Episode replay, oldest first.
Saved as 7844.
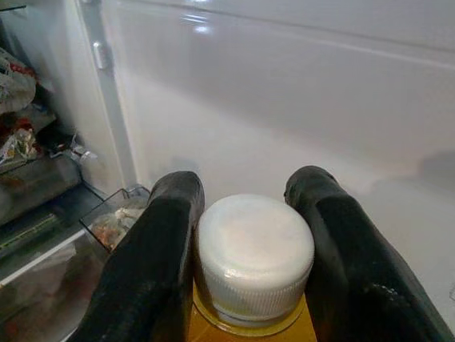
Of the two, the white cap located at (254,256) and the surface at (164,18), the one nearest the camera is the white cap located at (254,256).
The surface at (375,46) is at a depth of 20.3 cm.
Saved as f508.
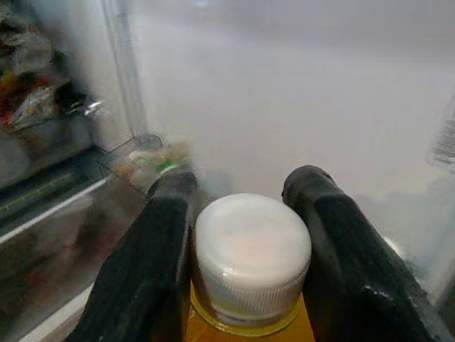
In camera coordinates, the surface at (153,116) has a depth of 57.0 cm.
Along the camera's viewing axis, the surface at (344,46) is 29.3 cm out.
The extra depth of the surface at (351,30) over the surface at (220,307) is 21.2 cm.
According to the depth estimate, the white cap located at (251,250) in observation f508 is 6.9 cm from the camera.
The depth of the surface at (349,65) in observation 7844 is 22.0 cm.
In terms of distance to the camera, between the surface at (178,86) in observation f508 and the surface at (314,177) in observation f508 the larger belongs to the surface at (178,86) in observation f508.
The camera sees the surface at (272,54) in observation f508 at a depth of 35.0 cm.
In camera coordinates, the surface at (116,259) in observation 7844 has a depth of 6.0 cm.
